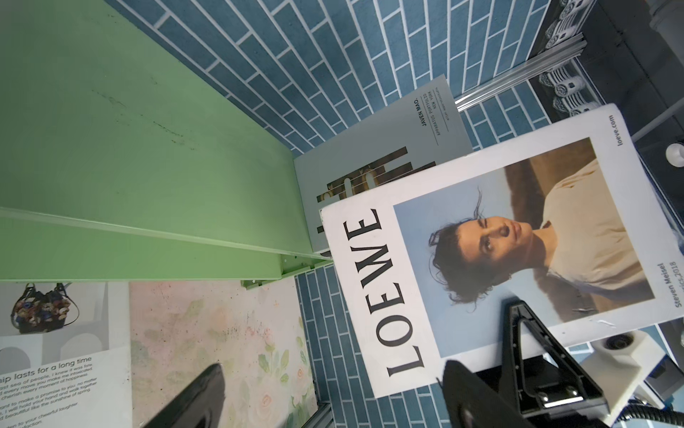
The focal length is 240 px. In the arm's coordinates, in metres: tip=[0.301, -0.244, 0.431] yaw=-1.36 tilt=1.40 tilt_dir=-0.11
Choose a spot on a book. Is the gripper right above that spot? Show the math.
Book: at (414, 136)
Spot straight below the gripper: (119, 409)
Offset right in the image ≈ 0.123 m
Offset up in the image ≈ 0.323 m
Image right, in the arm's axes = (cos(yaw), sin(yaw)) = (cos(-1.36), sin(-1.36)) = (0.209, -0.978)
Image up, in the arm's axes = (-sin(yaw), cos(yaw)) = (0.978, 0.209)
Move = offset right × image right + offset up × image up = 0.123 × (0.209, -0.978) + 0.323 × (0.978, 0.209) = (0.342, -0.053) m
Goal = tip + move = (0.301, -0.244) + (0.342, -0.053) = (0.643, -0.297) m
Length of the move = √(0.342² + (-0.053)²) = 0.346 m
Lined up (within 0.02 m)? 0.346 ≥ 0.02, so no
